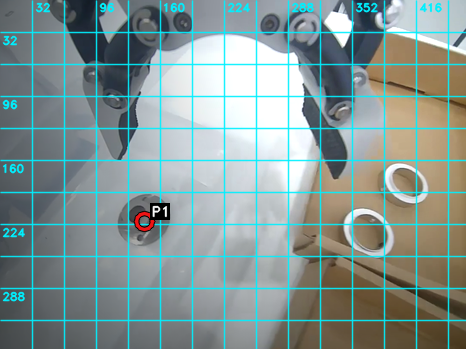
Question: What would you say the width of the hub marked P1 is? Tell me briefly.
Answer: Best guess: 2.3 inches.

